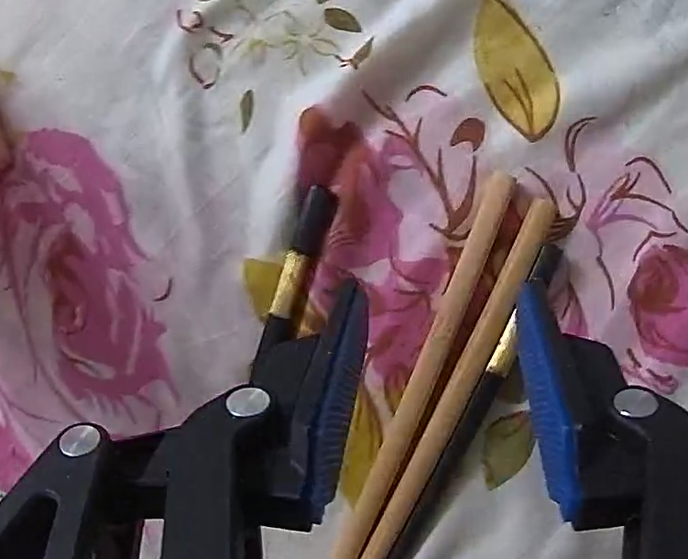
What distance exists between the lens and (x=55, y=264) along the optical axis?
0.635 ft

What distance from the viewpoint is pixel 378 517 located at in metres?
0.175

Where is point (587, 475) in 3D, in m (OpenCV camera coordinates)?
(0.032, 0.029, 0.070)

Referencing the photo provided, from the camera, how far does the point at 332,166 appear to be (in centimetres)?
17.1

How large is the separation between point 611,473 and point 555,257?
10.1 centimetres

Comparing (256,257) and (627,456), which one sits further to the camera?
(256,257)

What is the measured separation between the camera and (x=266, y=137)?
0.576 feet

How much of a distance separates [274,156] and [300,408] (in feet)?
0.345

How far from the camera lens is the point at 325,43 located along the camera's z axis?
171mm

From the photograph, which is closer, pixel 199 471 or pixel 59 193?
pixel 199 471

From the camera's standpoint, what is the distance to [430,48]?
164 mm

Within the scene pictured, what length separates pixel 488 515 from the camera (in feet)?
0.556

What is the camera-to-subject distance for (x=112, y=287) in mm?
189

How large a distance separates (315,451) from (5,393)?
182mm

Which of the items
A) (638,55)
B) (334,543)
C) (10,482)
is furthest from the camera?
(10,482)

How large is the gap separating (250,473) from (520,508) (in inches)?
4.75

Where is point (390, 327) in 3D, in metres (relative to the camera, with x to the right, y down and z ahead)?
(0.014, 0.015, 0.171)

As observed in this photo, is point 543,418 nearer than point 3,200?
Yes

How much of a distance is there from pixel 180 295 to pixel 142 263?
18 millimetres

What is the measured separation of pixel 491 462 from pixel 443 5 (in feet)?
0.479

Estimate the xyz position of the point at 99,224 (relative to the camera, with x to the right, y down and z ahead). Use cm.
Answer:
(-8.8, -1.6, 18.9)

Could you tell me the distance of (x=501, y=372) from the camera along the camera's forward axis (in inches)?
6.47

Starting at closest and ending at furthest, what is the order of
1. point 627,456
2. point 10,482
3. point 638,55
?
point 627,456
point 638,55
point 10,482
